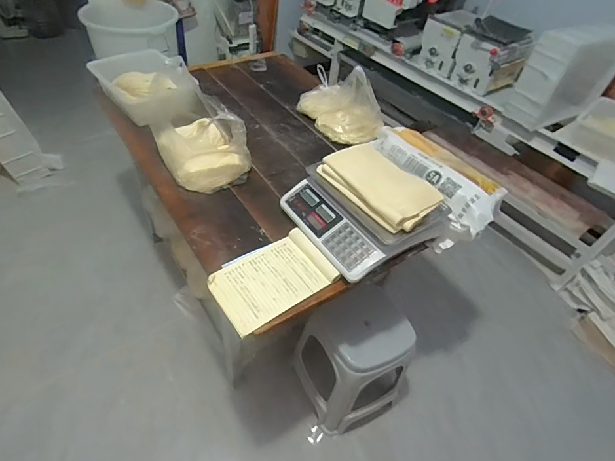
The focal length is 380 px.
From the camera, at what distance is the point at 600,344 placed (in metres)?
1.902

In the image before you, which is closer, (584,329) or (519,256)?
(584,329)

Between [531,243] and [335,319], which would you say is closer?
[335,319]

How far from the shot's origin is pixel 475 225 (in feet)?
3.487

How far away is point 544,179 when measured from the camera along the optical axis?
2.259m

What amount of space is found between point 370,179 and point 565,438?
57.70 inches

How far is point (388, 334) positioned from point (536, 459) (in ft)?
3.026

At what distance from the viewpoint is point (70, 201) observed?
6.312 feet

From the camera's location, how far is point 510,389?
5.587 ft

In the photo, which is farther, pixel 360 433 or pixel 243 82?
pixel 243 82

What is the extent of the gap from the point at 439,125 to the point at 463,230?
5.714ft

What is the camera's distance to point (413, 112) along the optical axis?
8.925 ft

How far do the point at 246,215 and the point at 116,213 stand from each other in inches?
47.49

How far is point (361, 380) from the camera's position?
1198 millimetres

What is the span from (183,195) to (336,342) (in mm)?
662

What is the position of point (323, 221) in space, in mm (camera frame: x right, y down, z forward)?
(41, -24, 1013)

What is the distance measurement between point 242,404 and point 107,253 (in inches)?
39.49

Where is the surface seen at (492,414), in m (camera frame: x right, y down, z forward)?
(0.774, 0.774, 1.643)

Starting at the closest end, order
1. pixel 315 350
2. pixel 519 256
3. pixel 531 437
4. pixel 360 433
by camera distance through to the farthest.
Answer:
pixel 315 350, pixel 360 433, pixel 531 437, pixel 519 256

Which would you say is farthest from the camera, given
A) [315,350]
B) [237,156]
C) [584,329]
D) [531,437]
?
[584,329]

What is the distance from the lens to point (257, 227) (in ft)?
3.463

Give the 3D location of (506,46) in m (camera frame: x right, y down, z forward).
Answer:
(0.987, -0.920, 1.947)

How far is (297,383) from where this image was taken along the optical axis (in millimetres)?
1477
